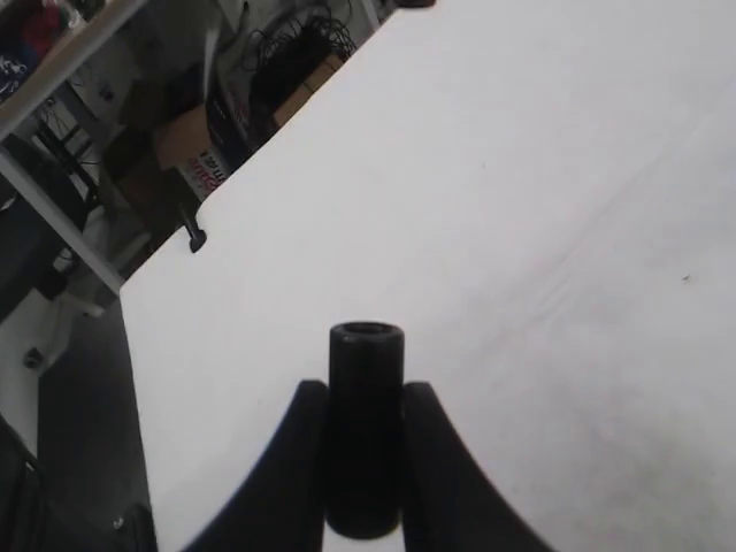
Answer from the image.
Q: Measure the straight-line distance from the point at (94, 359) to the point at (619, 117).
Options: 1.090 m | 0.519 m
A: 0.519 m
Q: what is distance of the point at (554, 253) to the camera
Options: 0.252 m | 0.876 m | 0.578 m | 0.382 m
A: 0.382 m
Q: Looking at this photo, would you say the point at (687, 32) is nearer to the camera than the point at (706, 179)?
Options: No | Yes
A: No
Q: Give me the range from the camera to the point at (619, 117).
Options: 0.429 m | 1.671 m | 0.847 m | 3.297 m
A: 0.429 m
